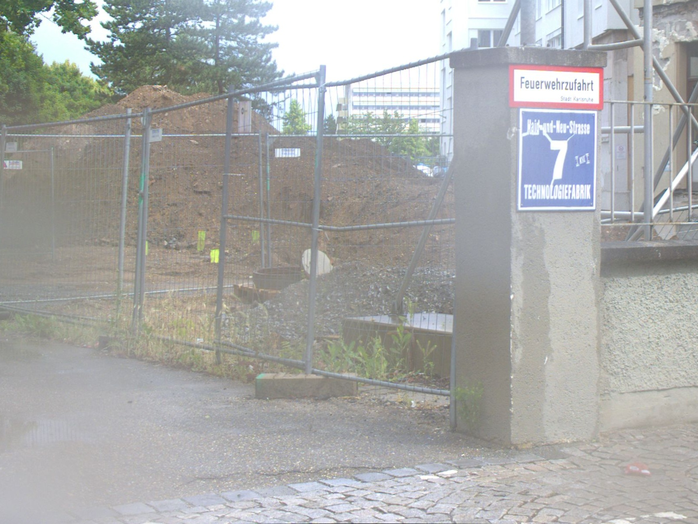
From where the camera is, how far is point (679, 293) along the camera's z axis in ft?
25.8

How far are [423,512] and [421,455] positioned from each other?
1.17 metres

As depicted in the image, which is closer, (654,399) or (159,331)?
(654,399)

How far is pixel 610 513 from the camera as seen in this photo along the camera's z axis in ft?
20.4

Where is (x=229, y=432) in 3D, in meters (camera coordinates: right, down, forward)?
(-0.64, 0.91, 8.03)

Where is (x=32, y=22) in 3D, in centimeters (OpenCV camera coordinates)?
(-648, -487, 3065)

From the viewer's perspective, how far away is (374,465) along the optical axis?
7133mm

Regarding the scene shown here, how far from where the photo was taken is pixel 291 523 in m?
6.02

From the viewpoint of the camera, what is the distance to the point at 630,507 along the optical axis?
6.29 m

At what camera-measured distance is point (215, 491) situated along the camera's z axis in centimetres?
661

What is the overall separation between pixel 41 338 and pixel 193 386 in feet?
14.5

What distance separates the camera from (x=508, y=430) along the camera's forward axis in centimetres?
737

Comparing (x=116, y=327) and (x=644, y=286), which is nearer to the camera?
(x=644, y=286)

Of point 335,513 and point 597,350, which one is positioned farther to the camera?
point 597,350

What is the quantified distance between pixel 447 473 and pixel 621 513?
111cm

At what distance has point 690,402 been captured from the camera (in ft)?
26.1

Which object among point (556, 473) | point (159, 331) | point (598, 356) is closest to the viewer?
point (556, 473)

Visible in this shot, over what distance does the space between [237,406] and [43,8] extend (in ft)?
75.9

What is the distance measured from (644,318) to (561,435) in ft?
2.65

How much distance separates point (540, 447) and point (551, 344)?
51cm

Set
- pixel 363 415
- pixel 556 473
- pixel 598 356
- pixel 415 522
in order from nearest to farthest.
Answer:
1. pixel 415 522
2. pixel 556 473
3. pixel 598 356
4. pixel 363 415

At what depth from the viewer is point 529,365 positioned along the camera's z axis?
7.26 meters

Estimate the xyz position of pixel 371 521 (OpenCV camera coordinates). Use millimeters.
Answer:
(91, 1052, 6101)
